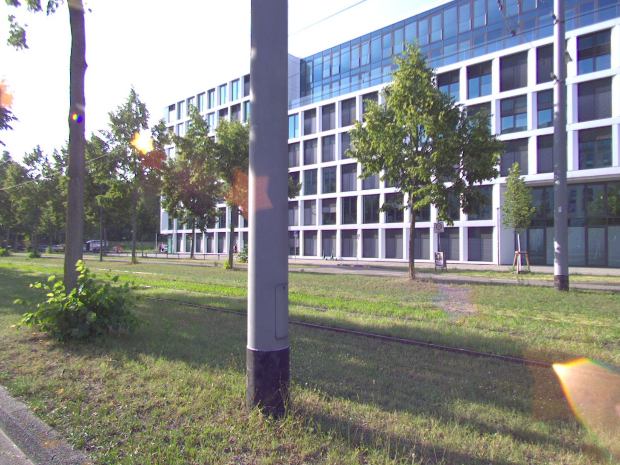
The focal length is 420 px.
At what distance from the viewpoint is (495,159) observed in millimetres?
12156

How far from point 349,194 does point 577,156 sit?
2026 cm

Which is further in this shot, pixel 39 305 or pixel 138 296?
pixel 138 296

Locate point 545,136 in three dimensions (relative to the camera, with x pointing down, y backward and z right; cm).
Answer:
(-722, -3333, 1817)

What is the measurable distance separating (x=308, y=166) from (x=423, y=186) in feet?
112

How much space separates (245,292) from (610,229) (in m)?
31.4

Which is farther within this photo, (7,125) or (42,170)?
(42,170)

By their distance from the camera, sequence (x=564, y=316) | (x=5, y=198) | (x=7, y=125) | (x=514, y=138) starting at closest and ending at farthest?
(x=564, y=316) → (x=7, y=125) → (x=514, y=138) → (x=5, y=198)

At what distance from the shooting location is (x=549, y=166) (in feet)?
109

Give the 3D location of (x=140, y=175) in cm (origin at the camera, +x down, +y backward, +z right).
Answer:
(-344, -2577, -1041)

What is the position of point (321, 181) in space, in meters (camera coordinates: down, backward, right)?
(-5.56, -47.62, 1.22)

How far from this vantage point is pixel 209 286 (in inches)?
539

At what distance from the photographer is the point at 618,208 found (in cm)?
3203

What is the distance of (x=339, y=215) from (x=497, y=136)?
108 ft

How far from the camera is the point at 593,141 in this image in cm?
3121

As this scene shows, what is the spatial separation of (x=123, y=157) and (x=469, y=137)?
20782mm

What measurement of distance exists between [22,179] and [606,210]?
163 ft

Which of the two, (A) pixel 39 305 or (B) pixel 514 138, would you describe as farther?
(B) pixel 514 138

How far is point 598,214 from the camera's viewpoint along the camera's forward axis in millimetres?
32790

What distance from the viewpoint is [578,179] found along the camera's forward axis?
104 ft

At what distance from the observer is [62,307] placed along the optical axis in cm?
894

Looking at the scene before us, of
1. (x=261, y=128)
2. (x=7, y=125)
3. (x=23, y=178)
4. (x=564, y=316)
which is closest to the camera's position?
(x=261, y=128)

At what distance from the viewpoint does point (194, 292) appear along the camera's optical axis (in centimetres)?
1245
